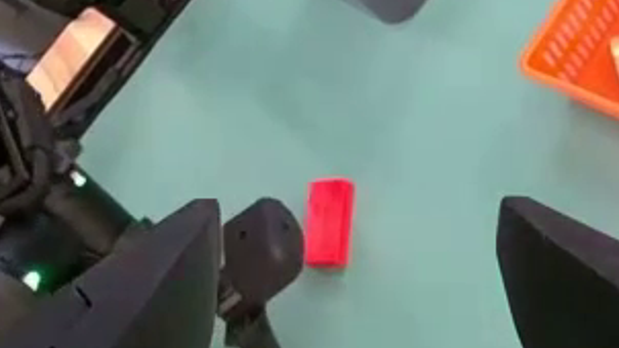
From the surface at column 83, row 101 to the surface at column 542, row 299 it is 66.0 cm.
The camera's distance to the surface at column 445, row 21 comes out to 49.3 cm.
The surface at column 542, row 299 appears at a camera distance of 9.3 cm.
From the camera's viewpoint, the farther of the surface at column 83, row 101 and the surface at column 421, row 148 is the surface at column 83, row 101.
The image puts the surface at column 499, row 344 at a depth of 39.5 cm.
The surface at column 425, row 31 and the surface at column 132, row 273 sit about 45.2 cm from each other.
The image puts the surface at column 132, row 273 at a depth of 7.8 cm.
